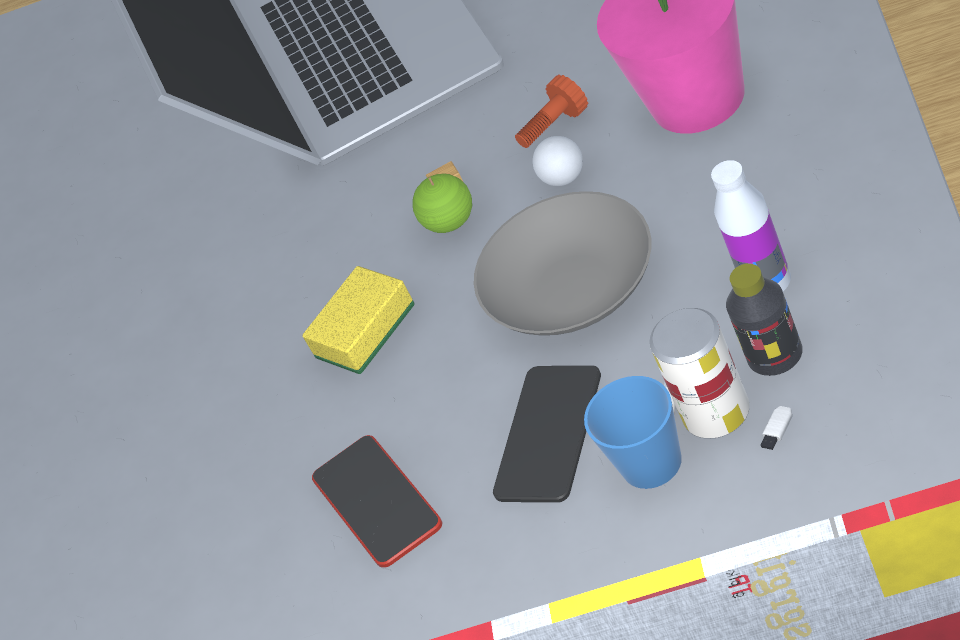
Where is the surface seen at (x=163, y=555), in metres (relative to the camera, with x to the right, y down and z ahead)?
(-0.317, 0.236, 2.333)

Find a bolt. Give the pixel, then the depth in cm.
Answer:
(558,104), 252.4 cm

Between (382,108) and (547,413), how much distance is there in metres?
0.527

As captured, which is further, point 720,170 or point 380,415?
point 380,415

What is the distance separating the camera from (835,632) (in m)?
1.906

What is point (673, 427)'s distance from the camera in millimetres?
2146

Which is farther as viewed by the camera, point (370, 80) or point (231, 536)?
point (370, 80)

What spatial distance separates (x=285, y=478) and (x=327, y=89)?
21.78 inches

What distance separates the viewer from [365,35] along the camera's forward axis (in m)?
2.739

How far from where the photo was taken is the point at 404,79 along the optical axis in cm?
266.4

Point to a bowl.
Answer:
(563, 263)

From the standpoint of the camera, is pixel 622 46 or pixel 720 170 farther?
pixel 622 46

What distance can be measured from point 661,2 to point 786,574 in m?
0.766

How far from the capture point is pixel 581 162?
97.01 inches

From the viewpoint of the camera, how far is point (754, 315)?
2.164 metres

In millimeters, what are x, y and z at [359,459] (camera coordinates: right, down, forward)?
(-120, 139, 2318)

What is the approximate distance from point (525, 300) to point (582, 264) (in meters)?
0.070

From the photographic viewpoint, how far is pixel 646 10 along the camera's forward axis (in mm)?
2418

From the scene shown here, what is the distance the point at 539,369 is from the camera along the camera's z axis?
2.316 m
